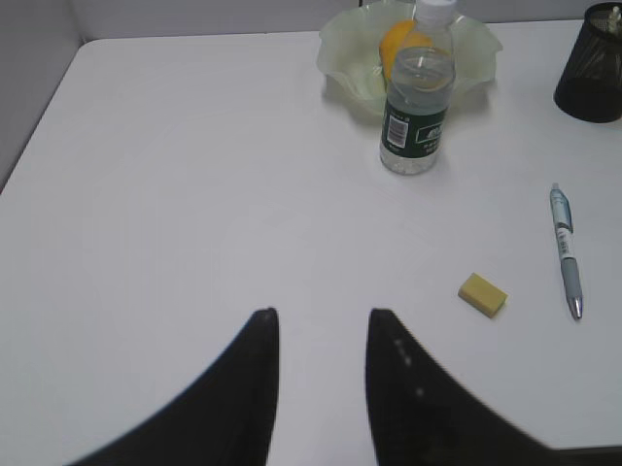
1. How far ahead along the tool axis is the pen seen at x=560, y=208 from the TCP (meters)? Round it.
Estimated 0.32 meters.
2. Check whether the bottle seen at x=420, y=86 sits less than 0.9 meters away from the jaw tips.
yes
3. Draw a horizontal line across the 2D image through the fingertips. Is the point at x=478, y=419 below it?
Yes.
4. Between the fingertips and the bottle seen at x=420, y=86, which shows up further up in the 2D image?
In the 2D image, the bottle seen at x=420, y=86 appears further up.
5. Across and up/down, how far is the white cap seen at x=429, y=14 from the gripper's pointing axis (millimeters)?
You'd move 89 millimeters right and 89 millimeters up.
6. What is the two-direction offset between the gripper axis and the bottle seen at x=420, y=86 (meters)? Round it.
Shift 0.09 meters right and 0.03 meters up.
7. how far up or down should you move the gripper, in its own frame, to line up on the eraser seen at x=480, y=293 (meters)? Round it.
Move 0.12 meters down.
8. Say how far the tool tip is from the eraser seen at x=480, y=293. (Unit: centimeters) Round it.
30 centimeters in a straight line.
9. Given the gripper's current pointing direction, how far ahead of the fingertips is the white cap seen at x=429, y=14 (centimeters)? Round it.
About 32 centimeters.
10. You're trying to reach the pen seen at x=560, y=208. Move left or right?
Should be right.
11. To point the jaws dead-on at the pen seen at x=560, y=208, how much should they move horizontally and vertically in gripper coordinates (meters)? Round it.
Shift 0.23 meters right and 0.08 meters down.
